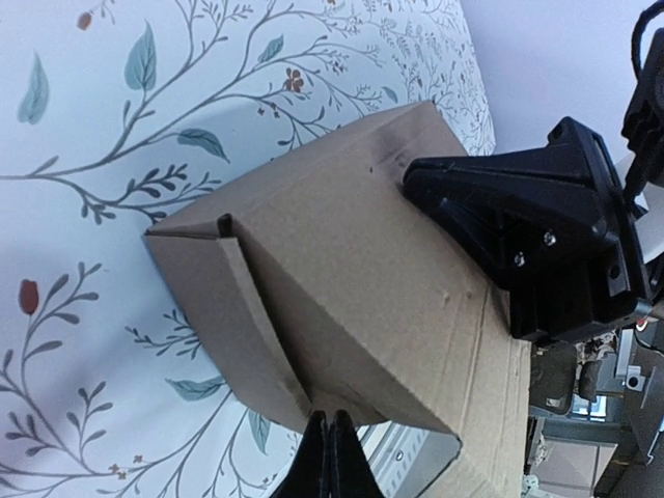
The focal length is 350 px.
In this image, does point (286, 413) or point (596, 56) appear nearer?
point (286, 413)

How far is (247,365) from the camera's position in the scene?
11.8 cm

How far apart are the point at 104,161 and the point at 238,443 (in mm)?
139

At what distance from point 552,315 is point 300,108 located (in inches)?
6.55

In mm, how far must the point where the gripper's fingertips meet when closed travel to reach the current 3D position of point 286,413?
35

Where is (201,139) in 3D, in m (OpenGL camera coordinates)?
(-0.054, 0.044, -0.139)

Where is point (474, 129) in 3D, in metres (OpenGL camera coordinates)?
(0.215, 0.169, -0.473)

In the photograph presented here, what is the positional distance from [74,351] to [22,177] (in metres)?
0.06

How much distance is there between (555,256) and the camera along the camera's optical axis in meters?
0.13

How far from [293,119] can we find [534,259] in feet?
0.46

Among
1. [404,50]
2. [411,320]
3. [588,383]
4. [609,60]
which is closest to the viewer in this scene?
[411,320]

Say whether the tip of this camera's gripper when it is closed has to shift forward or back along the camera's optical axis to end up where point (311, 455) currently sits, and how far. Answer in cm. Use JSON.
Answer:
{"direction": "back", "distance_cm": 2.4}

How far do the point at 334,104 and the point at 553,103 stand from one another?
1.847ft

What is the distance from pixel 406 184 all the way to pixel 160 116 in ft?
0.33

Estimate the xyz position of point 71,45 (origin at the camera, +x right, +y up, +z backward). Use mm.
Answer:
(-93, 72, -90)

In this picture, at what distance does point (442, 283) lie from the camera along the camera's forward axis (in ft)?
0.42

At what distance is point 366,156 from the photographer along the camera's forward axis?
13.6 cm

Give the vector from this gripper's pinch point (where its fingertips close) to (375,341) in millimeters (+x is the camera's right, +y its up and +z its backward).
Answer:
(12, 26, 1)

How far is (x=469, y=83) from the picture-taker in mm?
473

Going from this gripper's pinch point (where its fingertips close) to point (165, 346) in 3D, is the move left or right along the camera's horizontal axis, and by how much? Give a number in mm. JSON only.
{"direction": "left", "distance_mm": 65}

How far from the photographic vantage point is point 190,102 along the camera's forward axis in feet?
0.44

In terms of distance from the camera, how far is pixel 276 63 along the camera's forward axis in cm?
17.1

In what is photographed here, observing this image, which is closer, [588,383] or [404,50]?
[404,50]

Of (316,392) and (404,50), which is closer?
(316,392)

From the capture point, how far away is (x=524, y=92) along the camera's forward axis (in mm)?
559

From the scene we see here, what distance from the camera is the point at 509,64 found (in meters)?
0.54

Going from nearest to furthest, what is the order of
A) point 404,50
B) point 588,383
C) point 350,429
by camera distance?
point 350,429 → point 404,50 → point 588,383
